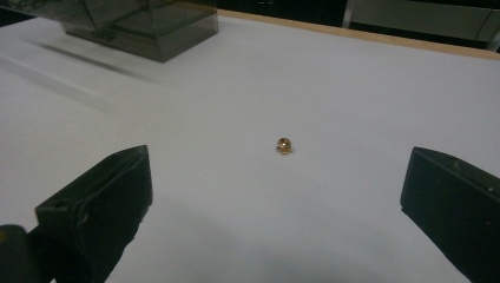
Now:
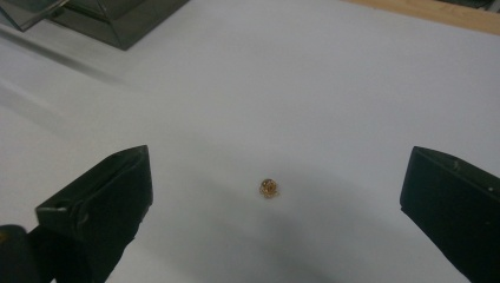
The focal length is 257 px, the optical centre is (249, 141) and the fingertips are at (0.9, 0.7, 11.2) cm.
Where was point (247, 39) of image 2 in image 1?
[263, 59]
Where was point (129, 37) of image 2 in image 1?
[167, 52]
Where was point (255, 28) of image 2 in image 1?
[270, 53]
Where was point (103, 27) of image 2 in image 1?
[147, 46]
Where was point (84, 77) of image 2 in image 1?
[128, 78]
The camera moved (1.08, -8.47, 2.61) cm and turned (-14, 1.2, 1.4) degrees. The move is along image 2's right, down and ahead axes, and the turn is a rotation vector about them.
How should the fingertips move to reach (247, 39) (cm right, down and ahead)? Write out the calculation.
Match in image 1: (263, 59)
Lens distortion: small
Without the rotation = (263, 59) rotated by (14, -1.2, -1.4) degrees = (256, -18)
Shift in y = -18 − 39 = -57 px
Pixels from centre = -18 − 141 = -159 px
Depth = (focal length × move down − pixels from centre × move ahead) / shift = (257 × (-8.47) − (-159) × 2.61) / (-57) = (-2176.79 − (-414.99)) / (-57) = -1761.8 / (-57) = 30.9 cm
Right of the camera = (x − centre x) × depth / focal length = (247 − 249) × 30.9 / 257 = -0.2 cm
Down from the camera = (y − centre y) × depth / focal length = (39 − 141) × 30.9 / 257 = -12.3 cm
Offset = (right, down, depth) − fingertips = (-0.2, -12.3, 30.9) − (0.9, 0.7, 11.2) = (-1.1, -13.0, 19.7) cm
Would closing now pinch that exact spot? no
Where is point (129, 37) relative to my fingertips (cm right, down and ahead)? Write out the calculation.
Match in image 1: (167, 52)
Lens distortion: small
Without the rotation = (167, 52) rotated by (14, -1.2, -1.4) degrees = (147, -25)
Shift in y = -25 − 37 = -62 px
Pixels from centre = -25 − 141 = -166 px
Depth = (focal length × move down − pixels from centre × move ahead) / shift = (257 × (-8.47) − (-166) × 2.61) / (-62) = (-2176.79 − (-433.26)) / (-62) = -1743.53 / (-62) = 28.1 cm
Right of the camera ≈ -13.3 cm
Down from the camera ≈ -11.5 cm
Offset = (right, down, depth) − fingertips = (-13.3, -11.5, 28.1) − (0.9, 0.7, 11.2) = (-14.2, -12.2, 16.9) cm
Would closing now pinch that exact spot? no
